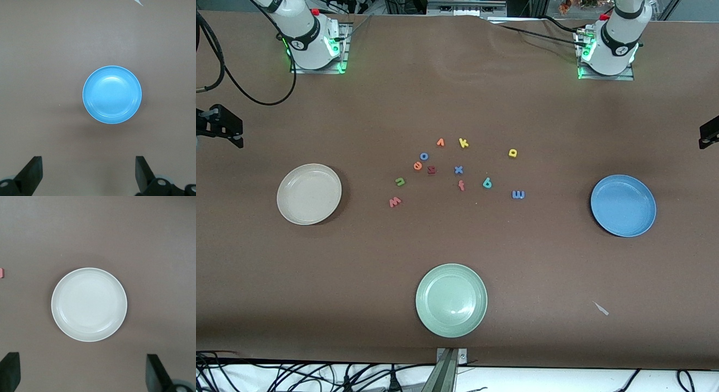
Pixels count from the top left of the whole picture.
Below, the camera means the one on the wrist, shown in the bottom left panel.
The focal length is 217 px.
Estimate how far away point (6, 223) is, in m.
0.564
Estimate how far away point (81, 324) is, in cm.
59.1
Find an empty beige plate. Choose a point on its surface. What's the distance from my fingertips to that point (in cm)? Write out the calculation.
Where the fingertips would meet: pixel (84, 358), depth ≈ 16.4 cm
Empty beige plate: pixel (89, 305), depth ≈ 58.5 cm
Forward = object depth - fingertip depth = 58.5 - 16.4 = 42.1 cm
Right of the fingertips ≈ -1.6 cm
Down from the fingertips ≈ 0.8 cm
Distance = √(forward² + right² + down²) = √(42.1² + (-1.6)² + 0.8²) = 42.1 cm
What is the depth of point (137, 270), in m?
0.583
